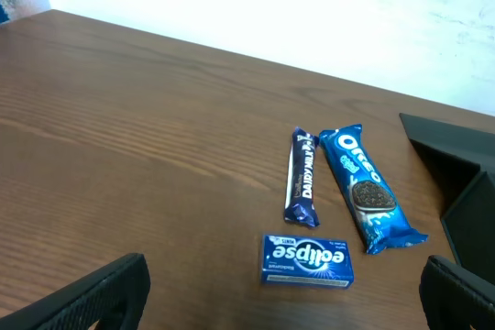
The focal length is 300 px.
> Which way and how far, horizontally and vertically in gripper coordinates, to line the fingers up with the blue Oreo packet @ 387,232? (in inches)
3.8 inches right, then 4.0 inches down.
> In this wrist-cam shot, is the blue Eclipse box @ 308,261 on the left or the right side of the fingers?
Right.
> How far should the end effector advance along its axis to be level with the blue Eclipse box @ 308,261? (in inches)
~4.5 inches.
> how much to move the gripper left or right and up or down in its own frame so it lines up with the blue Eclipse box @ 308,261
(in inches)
0.9 inches right, then 4.2 inches down.
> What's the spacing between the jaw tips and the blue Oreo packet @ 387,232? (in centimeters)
~20.1 centimeters.
